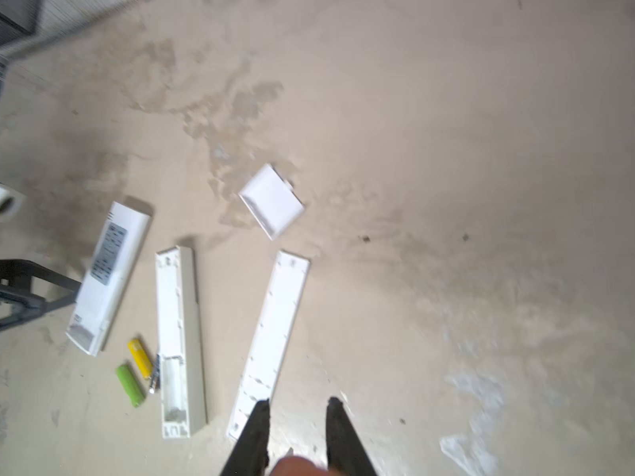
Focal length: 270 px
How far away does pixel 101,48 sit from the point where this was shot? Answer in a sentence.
It's about 338 millimeters away.
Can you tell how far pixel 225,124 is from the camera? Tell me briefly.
About 260 millimeters from the camera.
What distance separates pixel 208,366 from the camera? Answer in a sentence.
It's roughly 240 millimeters from the lens.
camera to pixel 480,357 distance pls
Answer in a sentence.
The camera is 182 millimeters from pixel 480,357.
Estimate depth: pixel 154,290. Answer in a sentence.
The depth is 268 millimeters.
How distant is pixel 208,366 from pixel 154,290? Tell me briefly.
~96 millimeters
